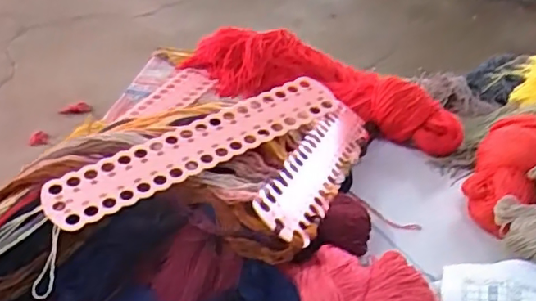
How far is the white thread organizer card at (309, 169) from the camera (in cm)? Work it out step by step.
Edge pixels: (349, 109), (277, 235)
Actual size: about 14.8 cm
Size in pixels = sqrt((349 - 277)^2 + (235 - 109)^2) = 145 px
Focal length: about 560 px
Distance from the camera = focal length * actual size / size in pixels = 560 * 14.8 / 145 = 57.2 cm
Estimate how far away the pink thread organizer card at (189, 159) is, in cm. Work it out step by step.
Edge pixels: (44, 213), (324, 86)
Actual size: about 29.2 cm
Size in pixels = sqrt((324 - 44)^2 + (213 - 86)^2) = 307 px
Distance from the camera = focal length * actual size / size in pixels = 560 * 29.2 / 307 = 53.3 cm
